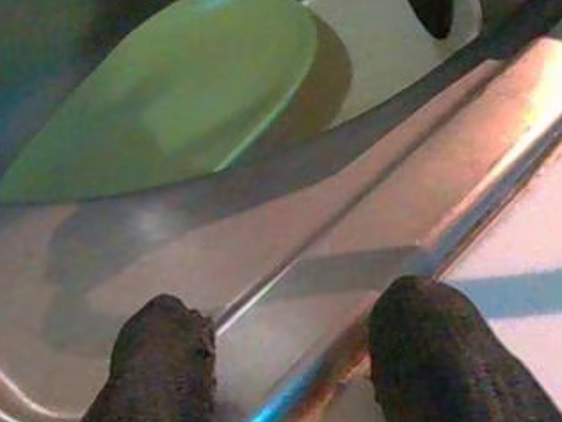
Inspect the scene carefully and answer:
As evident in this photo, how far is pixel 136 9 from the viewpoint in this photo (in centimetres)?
49.2

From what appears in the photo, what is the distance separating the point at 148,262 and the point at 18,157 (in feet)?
1.014

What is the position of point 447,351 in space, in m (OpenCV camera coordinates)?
(0.018, 0.016, 0.080)

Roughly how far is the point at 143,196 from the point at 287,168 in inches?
1.23

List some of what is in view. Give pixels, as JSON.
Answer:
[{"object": "white plate", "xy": [383, 24]}]

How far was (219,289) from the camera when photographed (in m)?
0.127

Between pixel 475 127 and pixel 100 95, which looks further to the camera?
pixel 100 95

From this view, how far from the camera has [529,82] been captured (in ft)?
0.508

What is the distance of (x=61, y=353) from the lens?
121mm

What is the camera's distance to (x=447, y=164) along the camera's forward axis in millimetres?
141

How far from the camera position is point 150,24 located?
0.459 meters

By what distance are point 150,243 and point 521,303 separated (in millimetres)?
69

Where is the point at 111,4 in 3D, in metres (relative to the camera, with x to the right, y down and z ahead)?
(-0.111, -0.134, 0.478)

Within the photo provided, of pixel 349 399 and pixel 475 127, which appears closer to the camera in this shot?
pixel 349 399

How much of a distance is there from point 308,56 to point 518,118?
0.214m

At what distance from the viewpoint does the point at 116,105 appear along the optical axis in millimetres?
421

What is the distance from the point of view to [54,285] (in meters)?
0.135

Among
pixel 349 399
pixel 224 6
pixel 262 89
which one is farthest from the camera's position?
pixel 224 6
